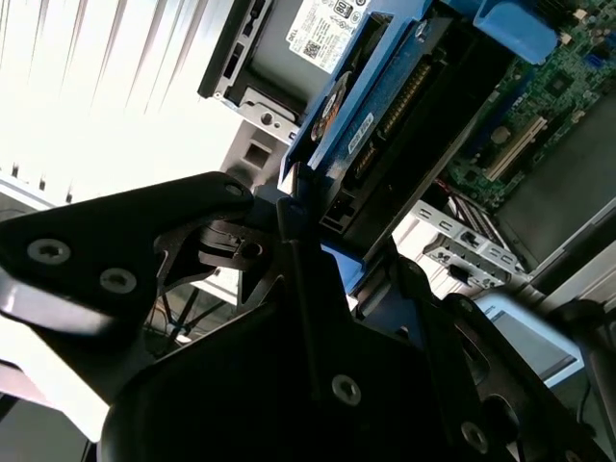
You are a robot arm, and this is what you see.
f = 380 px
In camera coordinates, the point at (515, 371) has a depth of 10.1 cm.
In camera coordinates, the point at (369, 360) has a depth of 7.6 cm.
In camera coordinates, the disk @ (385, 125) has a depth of 11.3 cm.
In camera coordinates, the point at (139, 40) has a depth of 43.6 cm.
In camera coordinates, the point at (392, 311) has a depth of 11.1 cm.
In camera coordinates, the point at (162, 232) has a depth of 8.3 cm.
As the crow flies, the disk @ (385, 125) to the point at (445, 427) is 8.0 cm.
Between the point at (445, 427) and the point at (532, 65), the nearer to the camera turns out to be the point at (445, 427).
